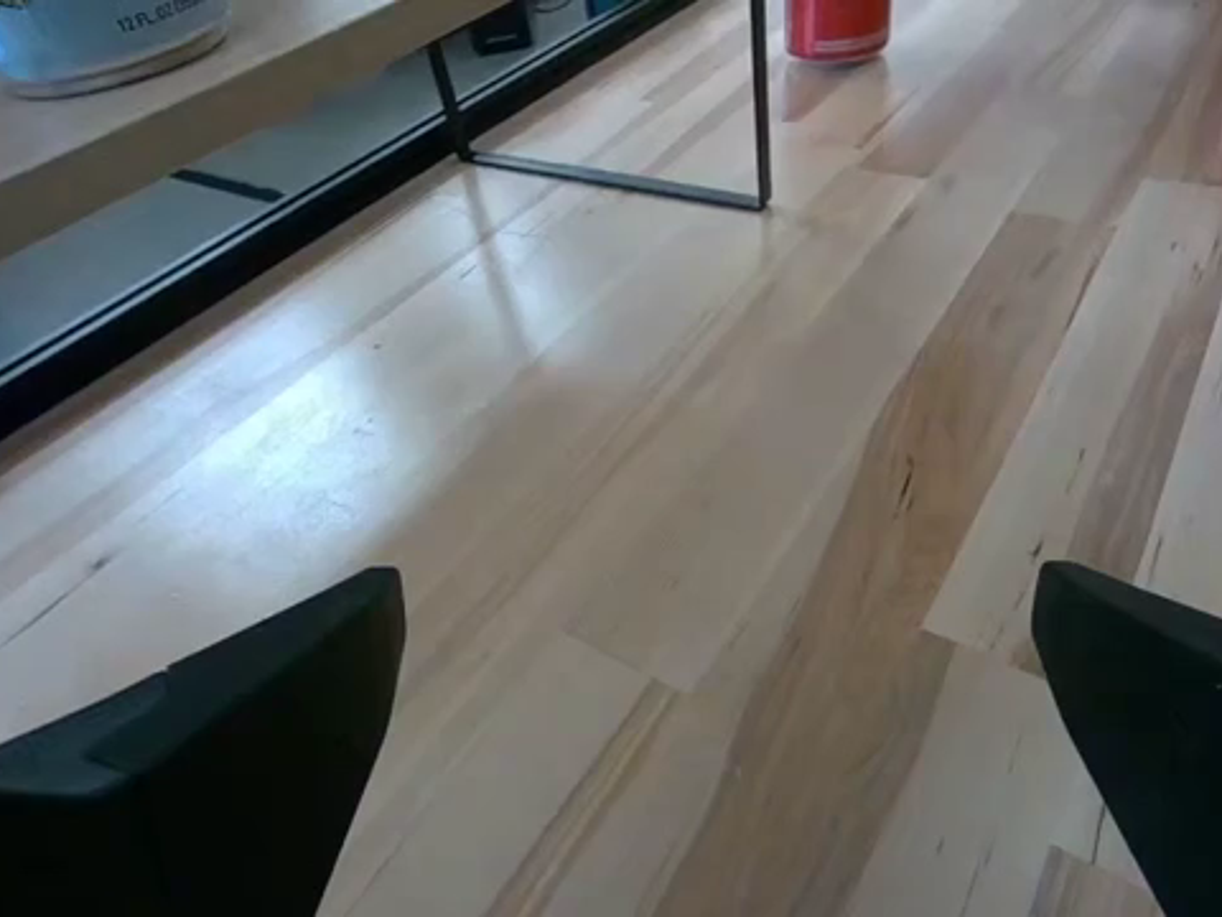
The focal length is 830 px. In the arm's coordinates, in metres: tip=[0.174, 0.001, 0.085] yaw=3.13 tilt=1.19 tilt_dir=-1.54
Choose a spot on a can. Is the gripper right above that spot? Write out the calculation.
Can: at (59, 47)
Going straight down, the gripper lands at: (747, 904)
Error right in the image ~ -0.127 m
Error up in the image ~ 0.117 m
Image right, in the arm's axes = (cos(yaw), sin(yaw)) = (cos(3.13), sin(3.13)) = (-1.000, 0.012)
Image up, in the arm's axes = (-sin(yaw), cos(yaw)) = (-0.012, -1.000)
Move = error right * image right + error up * image up = -0.127 * (-1.000, 0.012) + 0.117 * (-0.012, -1.000) = (0.126, -0.119) m
Goal = tip + move = (0.174, 0.001) + (0.126, -0.119) = (0.300, -0.118) m
Length of the move = sqrt(0.126**2 + (-0.119)**2) = 0.173 m
Lined up (within 0.02 m)? 0.173 >= 0.02, so no
